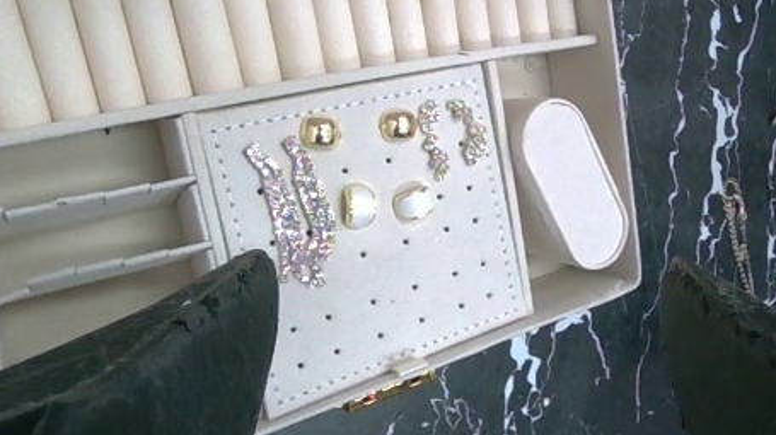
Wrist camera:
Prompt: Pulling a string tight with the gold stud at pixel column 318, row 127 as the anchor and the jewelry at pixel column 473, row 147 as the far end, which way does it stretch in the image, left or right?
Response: right

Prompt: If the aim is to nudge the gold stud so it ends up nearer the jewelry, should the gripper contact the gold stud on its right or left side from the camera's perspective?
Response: left

